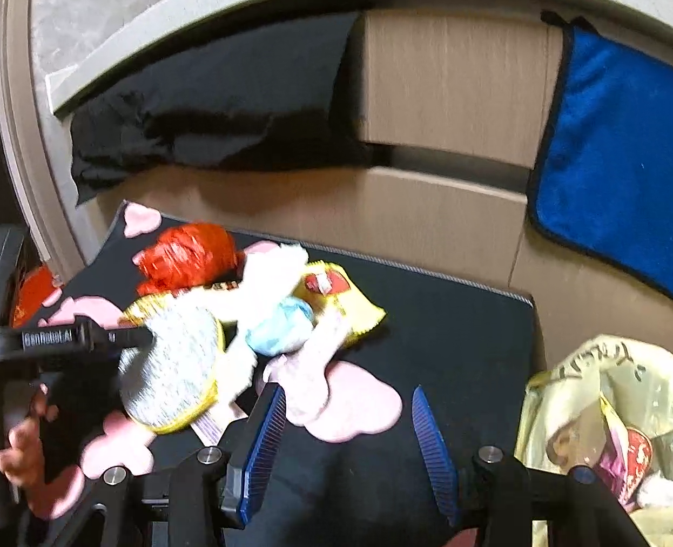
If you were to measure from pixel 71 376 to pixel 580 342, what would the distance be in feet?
1.751

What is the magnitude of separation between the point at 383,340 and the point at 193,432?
0.532 ft

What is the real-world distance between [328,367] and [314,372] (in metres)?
0.025

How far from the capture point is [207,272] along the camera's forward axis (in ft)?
0.958

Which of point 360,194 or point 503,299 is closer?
point 503,299

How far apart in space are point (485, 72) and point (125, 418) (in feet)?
1.305

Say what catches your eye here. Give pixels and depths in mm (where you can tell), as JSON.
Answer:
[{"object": "pale yellow bag", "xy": [636, 457]}, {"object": "blue cloth", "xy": [663, 181]}, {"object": "black cloth", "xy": [220, 111], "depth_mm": 290}, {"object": "foil lid", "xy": [172, 364], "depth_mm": 220}]

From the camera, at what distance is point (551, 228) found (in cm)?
23.9

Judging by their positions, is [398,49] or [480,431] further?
[398,49]

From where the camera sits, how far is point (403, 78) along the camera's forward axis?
245 millimetres

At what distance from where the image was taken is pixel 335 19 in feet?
0.739

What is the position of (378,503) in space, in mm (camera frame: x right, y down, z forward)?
(23, 130, 156)

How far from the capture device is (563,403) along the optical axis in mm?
178

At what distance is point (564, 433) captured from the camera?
6.20 inches

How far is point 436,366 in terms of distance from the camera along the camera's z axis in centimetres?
23.2

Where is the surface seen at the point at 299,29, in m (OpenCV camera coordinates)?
(-0.035, -0.221, 0.240)

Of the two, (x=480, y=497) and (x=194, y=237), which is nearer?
(x=480, y=497)

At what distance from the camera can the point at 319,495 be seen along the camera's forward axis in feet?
0.535
